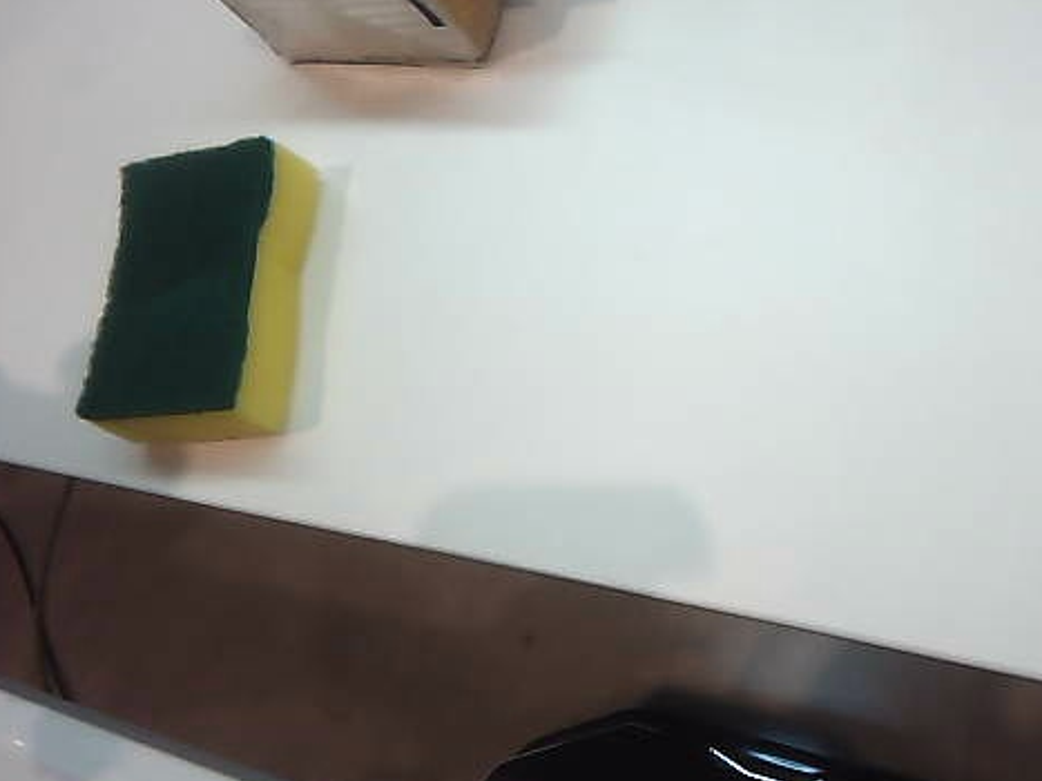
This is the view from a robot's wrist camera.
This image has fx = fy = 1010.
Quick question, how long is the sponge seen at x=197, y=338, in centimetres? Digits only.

10.7

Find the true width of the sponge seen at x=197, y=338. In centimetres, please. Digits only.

7.4

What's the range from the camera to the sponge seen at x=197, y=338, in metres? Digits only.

0.354

